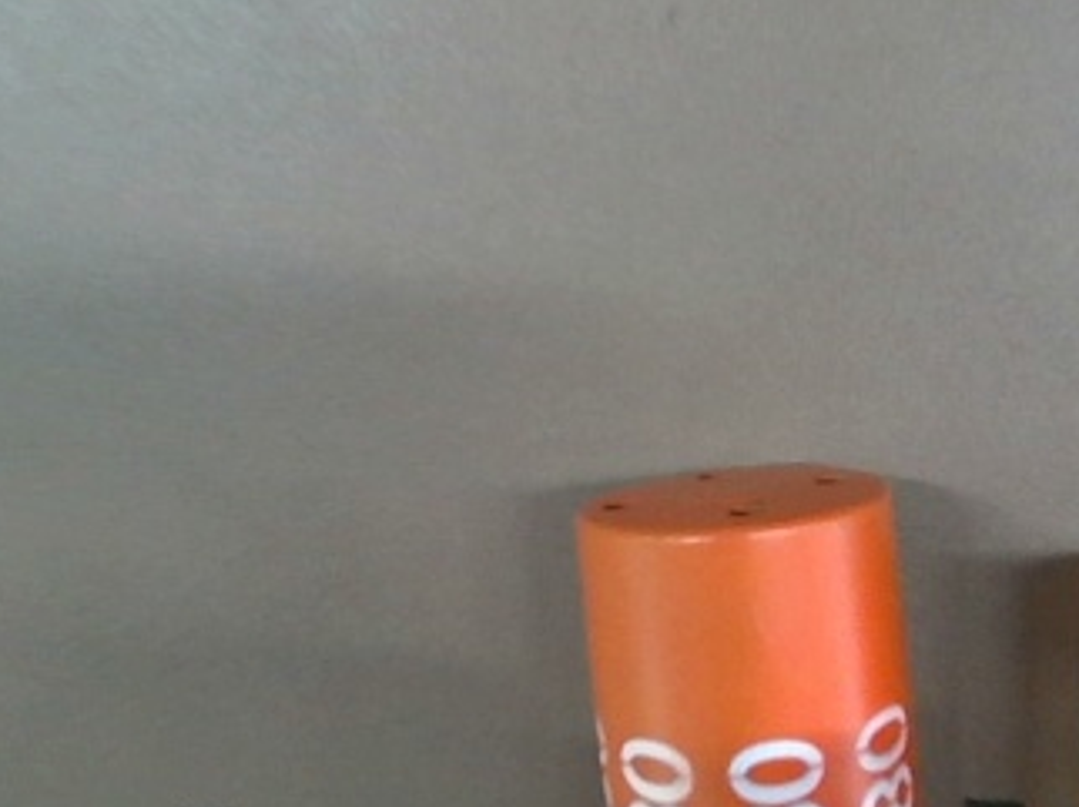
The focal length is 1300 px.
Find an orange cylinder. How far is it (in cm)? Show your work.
Location: (748, 637)
Opposite edges: (606, 803), (916, 769)
Apparent size = √((916 − 606)² + (803 − 769)²) = 312 px
True size ≈ 4.4 cm
Distance from the camera = focal length × true size ÷ apparent size = 1300 × 4.4 ÷ 312 = 18.3 cm
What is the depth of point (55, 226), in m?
0.211
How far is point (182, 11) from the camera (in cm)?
20.6
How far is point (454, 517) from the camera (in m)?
0.210
